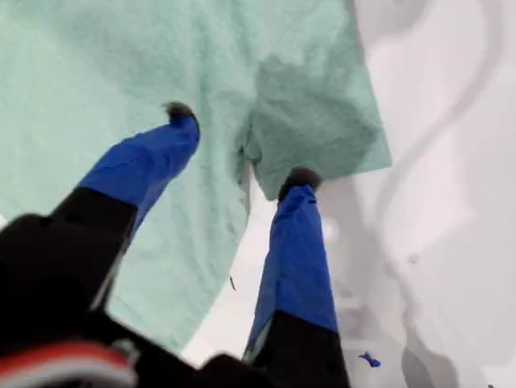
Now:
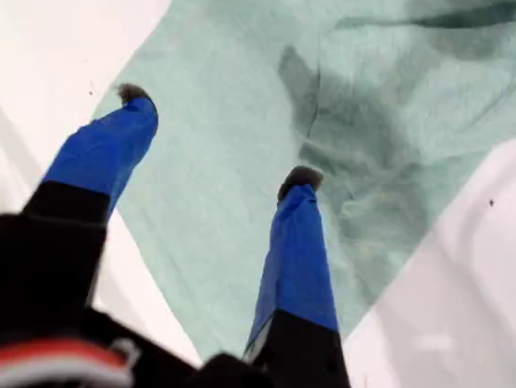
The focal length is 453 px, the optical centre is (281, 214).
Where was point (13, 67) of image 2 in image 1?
out of view
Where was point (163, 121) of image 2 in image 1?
[1, 108]
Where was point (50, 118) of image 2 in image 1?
out of view
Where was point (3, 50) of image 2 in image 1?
out of view
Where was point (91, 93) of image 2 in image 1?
out of view
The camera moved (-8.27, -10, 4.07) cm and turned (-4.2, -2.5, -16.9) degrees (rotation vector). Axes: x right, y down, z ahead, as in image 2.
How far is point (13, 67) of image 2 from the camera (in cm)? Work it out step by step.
Match in image 1: out of view, so can't triangulate
Depth by eye ≈ 37.0 cm
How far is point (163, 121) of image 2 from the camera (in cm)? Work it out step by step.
Match in image 1: (1, 108)
Lens distortion: small
Corrected for the turn = (1, 108) rotated by (4.2, 2.5, 16.9) degrees = (68, 1)
Shift in y = 1 - 121 = -120 px
Pixels from centre = 1 - 214 = -213 px
Depth = (focal length × move down - pixels from centre × move ahead) / shift = (453 × (-10) - (-213) × 4.07) / (-120) = (-4530 - (-866.91)) / (-120) = -3663.09 / (-120) = 30.5 cm
